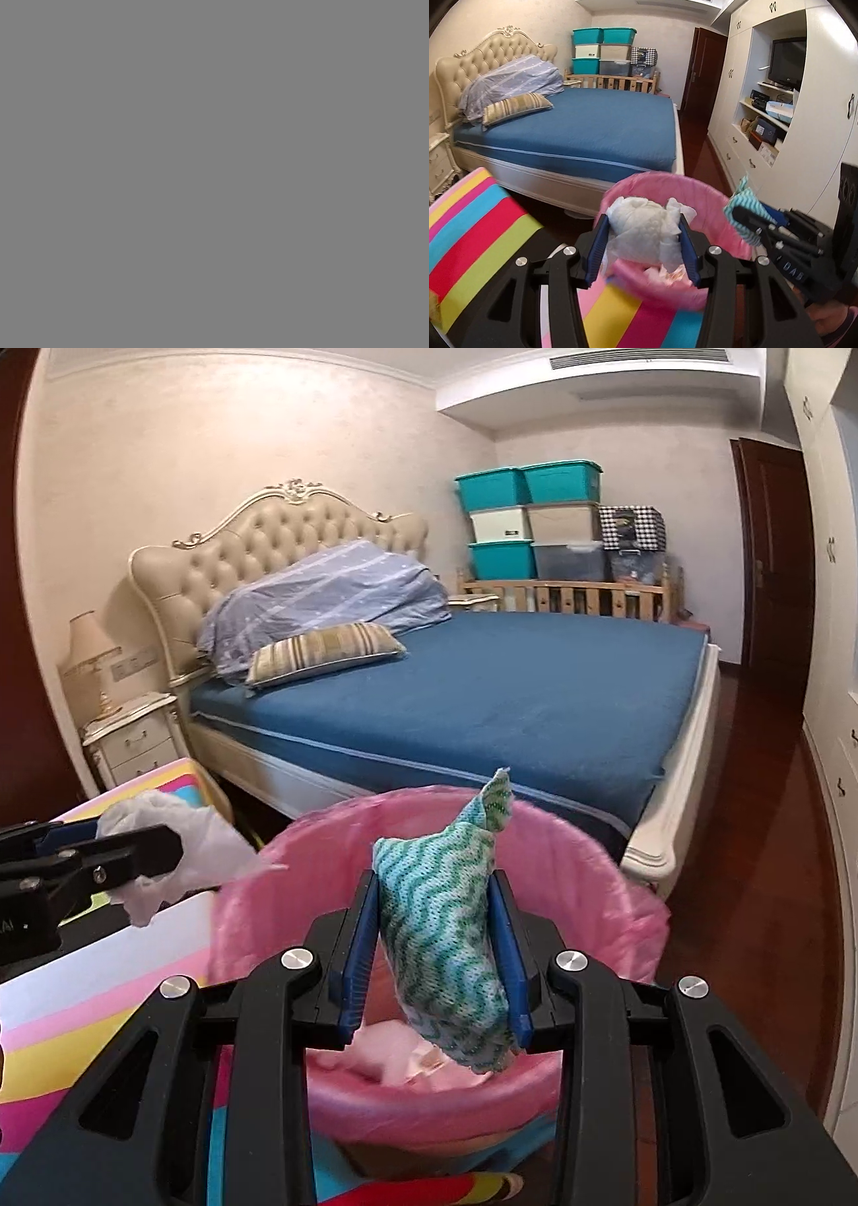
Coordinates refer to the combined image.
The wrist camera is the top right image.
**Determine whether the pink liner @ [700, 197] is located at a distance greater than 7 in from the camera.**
yes

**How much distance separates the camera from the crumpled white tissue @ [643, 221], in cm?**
about 11.2 cm

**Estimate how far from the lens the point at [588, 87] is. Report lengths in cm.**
about 281.0 cm

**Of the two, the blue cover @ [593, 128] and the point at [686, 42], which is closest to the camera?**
the blue cover @ [593, 128]

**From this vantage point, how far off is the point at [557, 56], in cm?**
about 214.4 cm

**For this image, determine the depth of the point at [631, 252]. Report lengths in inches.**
about 4.3 in

